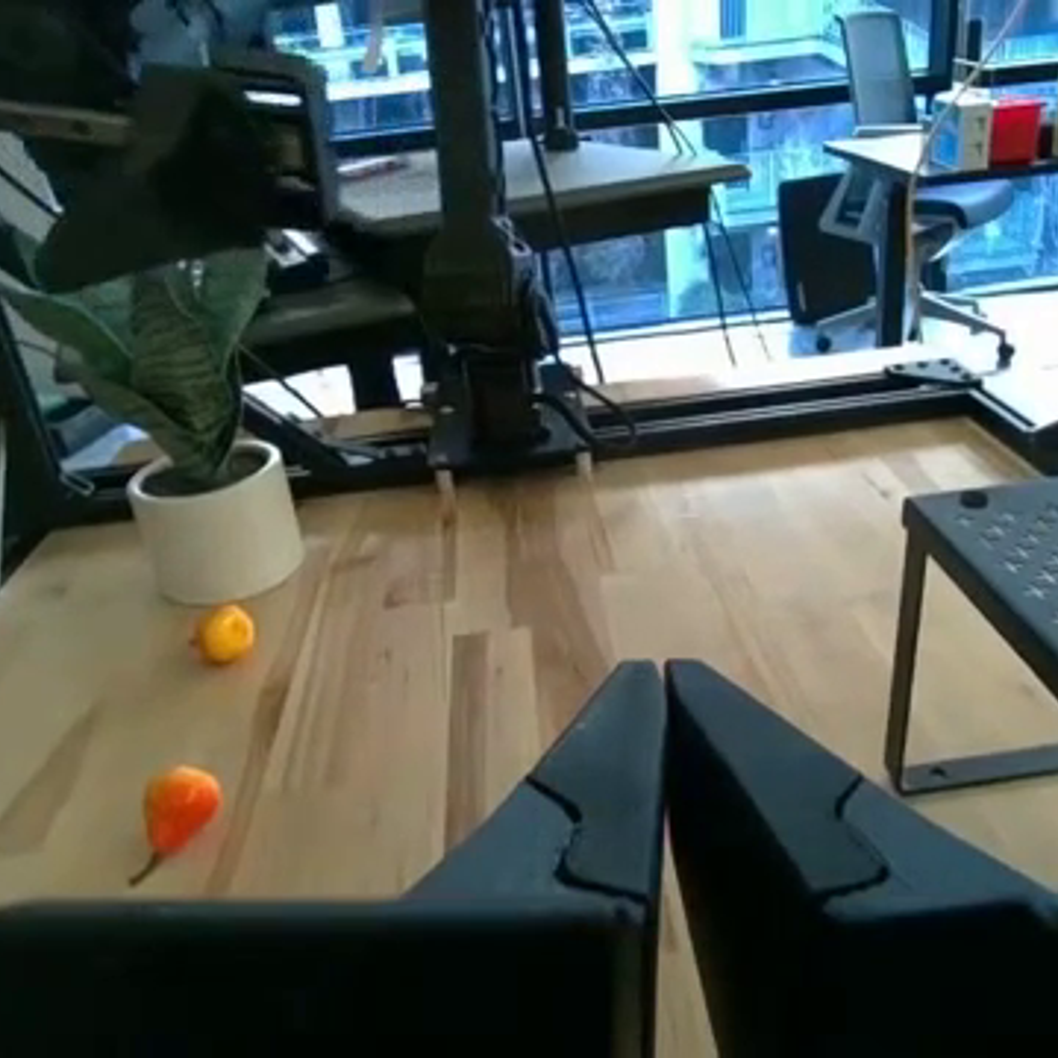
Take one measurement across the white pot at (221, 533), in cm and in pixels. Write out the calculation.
Real size: about 9.2 cm
Edge pixels: (144, 542), (293, 507)
Size in the image = sqrt((293 - 144)^2 + (542 - 507)^2) = 153 px
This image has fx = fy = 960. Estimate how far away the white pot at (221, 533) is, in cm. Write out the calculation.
Distance = focal length * real size / size in the image = 960 * 9.2 / 153 = 57.7 cm
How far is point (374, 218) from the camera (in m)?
1.017
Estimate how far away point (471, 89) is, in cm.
63.9
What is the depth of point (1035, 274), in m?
3.589
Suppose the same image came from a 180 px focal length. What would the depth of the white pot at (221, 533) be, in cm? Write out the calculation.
Distance = focal length * real size / size in the image = 180 * 9.2 / 153 = 10.8 cm
